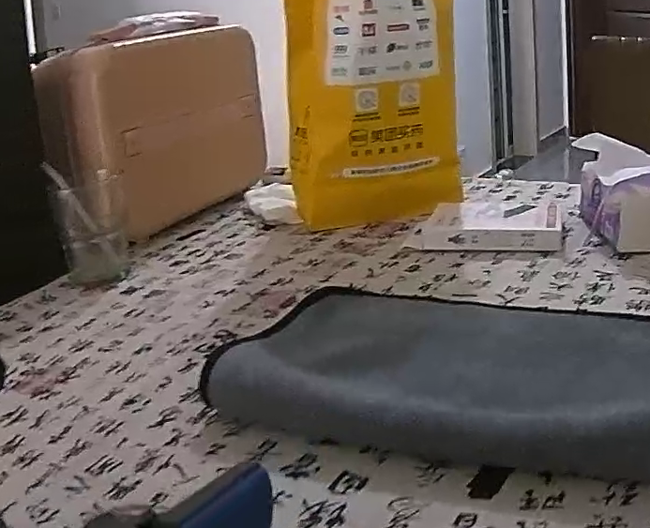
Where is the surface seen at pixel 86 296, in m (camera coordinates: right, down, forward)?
(-0.244, 0.030, 0.681)

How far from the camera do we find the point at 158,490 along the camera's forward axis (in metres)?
0.364

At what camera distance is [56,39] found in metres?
4.249

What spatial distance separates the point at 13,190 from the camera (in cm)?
68.8

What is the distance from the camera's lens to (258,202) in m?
0.879

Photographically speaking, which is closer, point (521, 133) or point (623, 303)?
point (623, 303)

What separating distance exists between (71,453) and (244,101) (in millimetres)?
635

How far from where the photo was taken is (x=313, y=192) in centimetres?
75.5

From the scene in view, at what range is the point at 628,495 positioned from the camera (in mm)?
300

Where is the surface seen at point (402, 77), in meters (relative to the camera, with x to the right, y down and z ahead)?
(0.076, -0.194, 0.705)

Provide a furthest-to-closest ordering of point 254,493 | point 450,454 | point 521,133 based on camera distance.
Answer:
point 521,133
point 450,454
point 254,493

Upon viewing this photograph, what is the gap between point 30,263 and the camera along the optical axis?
71.5 centimetres

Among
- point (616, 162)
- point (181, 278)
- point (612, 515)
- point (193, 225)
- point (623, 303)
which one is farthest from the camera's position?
point (193, 225)

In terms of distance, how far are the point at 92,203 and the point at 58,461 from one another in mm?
349

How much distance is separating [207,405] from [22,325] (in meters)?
0.289

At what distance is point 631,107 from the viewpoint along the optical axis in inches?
50.49

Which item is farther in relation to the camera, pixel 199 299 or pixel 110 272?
pixel 110 272

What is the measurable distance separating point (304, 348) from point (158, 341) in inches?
6.03

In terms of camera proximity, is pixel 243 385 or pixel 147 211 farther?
pixel 147 211

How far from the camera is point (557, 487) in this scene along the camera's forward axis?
0.318m

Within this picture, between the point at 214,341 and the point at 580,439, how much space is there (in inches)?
11.98

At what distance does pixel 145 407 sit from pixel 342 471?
0.534ft

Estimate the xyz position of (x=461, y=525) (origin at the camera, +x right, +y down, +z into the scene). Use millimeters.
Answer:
(60, 122, 305)
